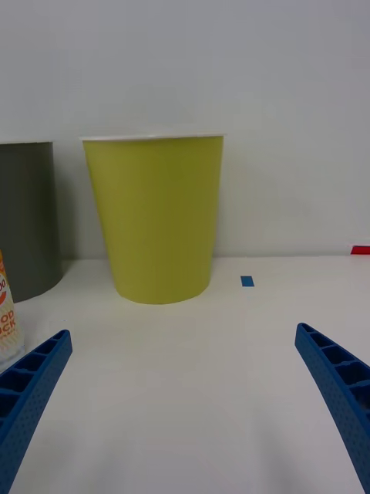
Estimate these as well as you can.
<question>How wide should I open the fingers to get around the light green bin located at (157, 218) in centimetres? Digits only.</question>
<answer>17.0</answer>
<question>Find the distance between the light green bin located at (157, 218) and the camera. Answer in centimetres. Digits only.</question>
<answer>38.7</answer>
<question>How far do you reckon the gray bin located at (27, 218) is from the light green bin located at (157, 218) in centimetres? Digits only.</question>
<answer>19.5</answer>
